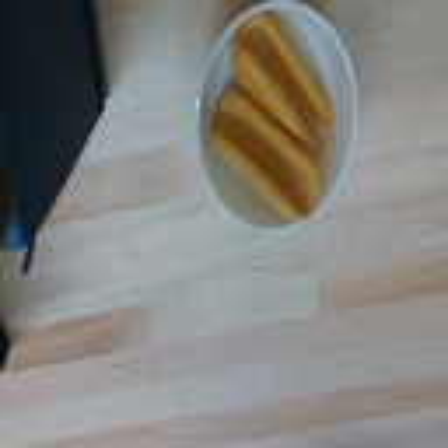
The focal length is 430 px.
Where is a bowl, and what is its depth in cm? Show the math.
Location: (320, 47)
Opposite edges: (197, 119), (355, 119)
Apparent size = 355 - 197 = 158 px
True size ≈ 11.0 cm
Depth = focal length * true size / apparent size = 430 * 11.0 / 158 = 29.9 cm
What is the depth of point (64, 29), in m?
0.250
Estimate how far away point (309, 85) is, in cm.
31.0
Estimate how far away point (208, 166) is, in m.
0.300
